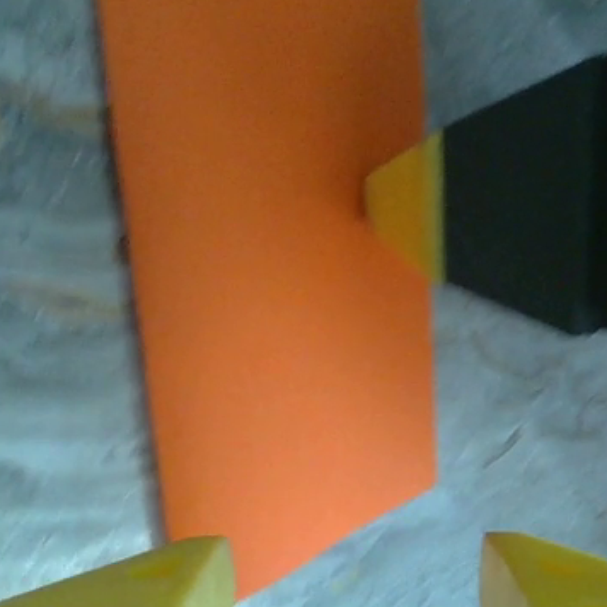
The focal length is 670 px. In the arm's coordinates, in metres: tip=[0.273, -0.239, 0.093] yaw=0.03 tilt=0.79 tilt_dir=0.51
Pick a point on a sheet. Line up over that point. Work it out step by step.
Sheet: at (268, 302)
Going straight down, the gripper lands at: (123, 446)
Offset right in the image ≈ 0.040 m
Offset up in the image ≈ 0.030 m
Image right, in the arm's axes = (cos(yaw), sin(yaw)) = (cos(0.03), sin(0.03)) = (1.000, 0.030)
Image up, in the arm's axes = (-sin(yaw), cos(yaw)) = (-0.030, 1.000)
Move = offset right * image right + offset up * image up = 0.040 * (1.000, 0.030) + 0.030 * (-0.030, 1.000) = (0.039, 0.031) m
Target = tip + move = (0.273, -0.239) + (0.039, 0.031) = (0.312, -0.208) m
Distance to move = sqrt(0.039^2 + 0.031^2) = 0.050 m
Lined up before moving (within 0.02 m)? 0.050 >= 0.02, so no
